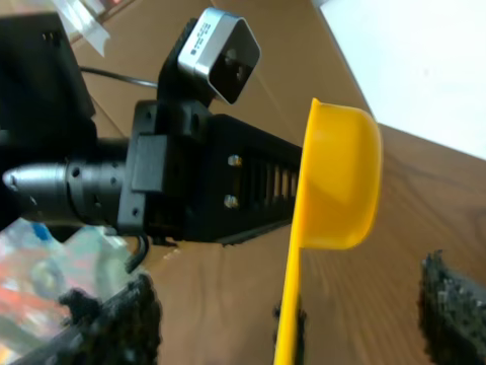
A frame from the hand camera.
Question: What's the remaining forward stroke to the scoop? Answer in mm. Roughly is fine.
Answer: 41 millimetres in the pointing direction.

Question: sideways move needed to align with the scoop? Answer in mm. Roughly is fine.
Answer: 23 millimetres right or so.

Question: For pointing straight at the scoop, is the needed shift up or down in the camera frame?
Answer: Go up.

